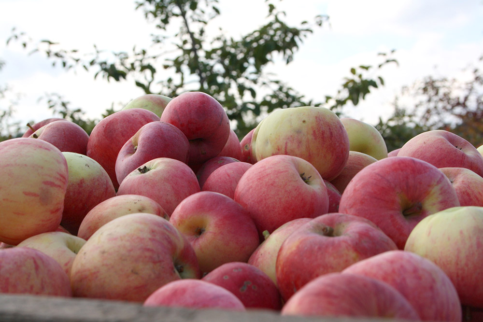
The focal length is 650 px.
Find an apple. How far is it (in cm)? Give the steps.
Position in the image: (132, 259)
Endpoints: (70, 274), (190, 245)
Size in the image = sqrt((190 - 70)^2 + (274 - 245)^2) = 123 px
Actual size: about 7.0 cm
Depth = focal length * actual size / size in the image = 650 * 7.0 / 123 = 37.0 cm
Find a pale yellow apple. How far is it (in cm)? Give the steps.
Position in the image: (305, 138)
Endpoints: (257, 126), (348, 148)
Size in the image = sqrt((348 - 257)^2 + (148 - 126)^2) = 94 px
Actual size: about 7.8 cm
Depth = focal length * actual size / size in the image = 650 * 7.8 / 94 = 53.9 cm
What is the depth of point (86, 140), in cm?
62.8
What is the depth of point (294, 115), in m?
0.548
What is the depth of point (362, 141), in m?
0.647
